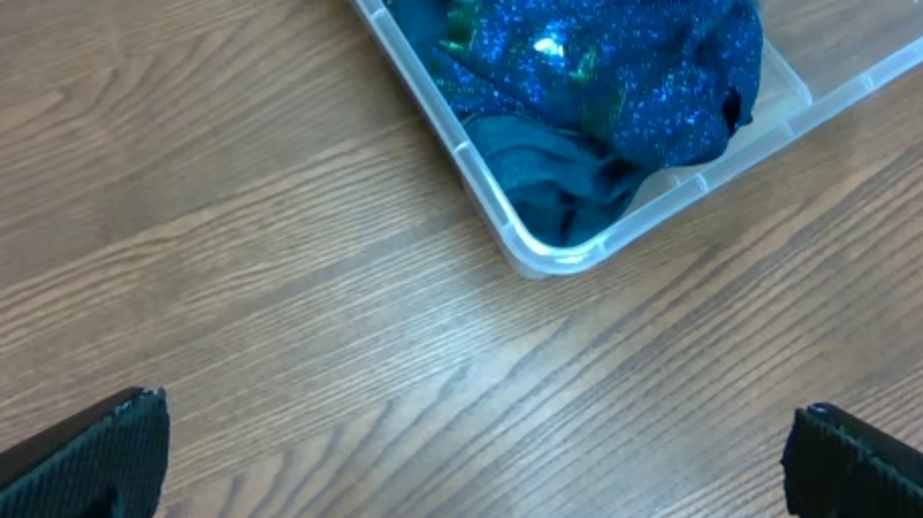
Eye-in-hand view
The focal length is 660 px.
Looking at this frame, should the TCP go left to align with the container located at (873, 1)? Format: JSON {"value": false}
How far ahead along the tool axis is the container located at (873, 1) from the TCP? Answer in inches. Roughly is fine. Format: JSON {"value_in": 12}
